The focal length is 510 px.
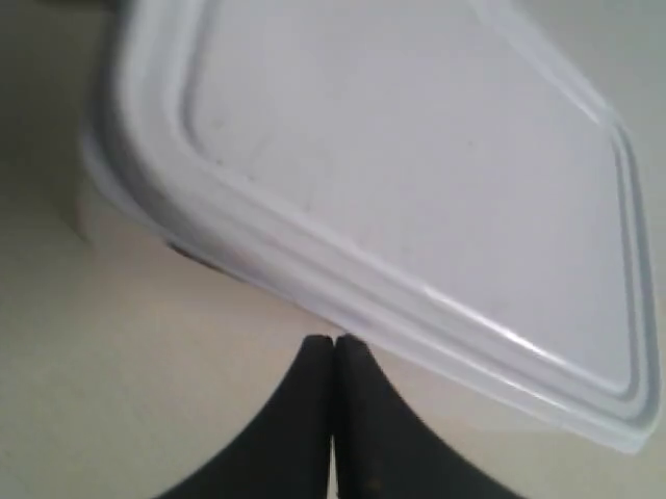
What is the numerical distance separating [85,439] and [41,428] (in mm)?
11

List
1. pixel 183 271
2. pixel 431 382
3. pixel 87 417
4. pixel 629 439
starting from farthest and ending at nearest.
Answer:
1. pixel 629 439
2. pixel 431 382
3. pixel 183 271
4. pixel 87 417

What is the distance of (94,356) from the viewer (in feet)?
0.448

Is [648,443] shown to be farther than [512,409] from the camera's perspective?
Yes

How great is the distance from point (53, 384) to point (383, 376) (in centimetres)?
8.7

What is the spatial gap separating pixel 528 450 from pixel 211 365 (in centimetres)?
14.2

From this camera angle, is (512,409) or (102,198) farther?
(512,409)

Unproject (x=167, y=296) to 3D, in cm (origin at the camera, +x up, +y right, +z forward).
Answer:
(-2.0, -4.8, 15.1)

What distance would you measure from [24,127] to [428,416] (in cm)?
16.3

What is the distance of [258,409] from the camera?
0.516ft

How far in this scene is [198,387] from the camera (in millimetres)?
149

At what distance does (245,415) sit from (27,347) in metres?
0.062

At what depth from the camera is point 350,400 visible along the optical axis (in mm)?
87

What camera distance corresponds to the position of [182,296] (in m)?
0.154

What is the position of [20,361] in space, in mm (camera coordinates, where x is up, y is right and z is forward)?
(-32, -77, 127)

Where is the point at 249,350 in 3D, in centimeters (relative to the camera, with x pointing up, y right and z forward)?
(-3.8, -2.6, 16.0)

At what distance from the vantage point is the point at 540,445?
0.719 feet

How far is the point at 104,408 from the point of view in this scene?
0.134m

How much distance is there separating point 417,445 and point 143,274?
10.3 cm

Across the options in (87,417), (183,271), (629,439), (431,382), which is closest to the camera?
(87,417)

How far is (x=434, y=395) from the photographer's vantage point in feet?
0.643

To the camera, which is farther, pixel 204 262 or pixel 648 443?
pixel 648 443

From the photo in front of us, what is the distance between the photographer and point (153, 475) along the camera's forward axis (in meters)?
0.136
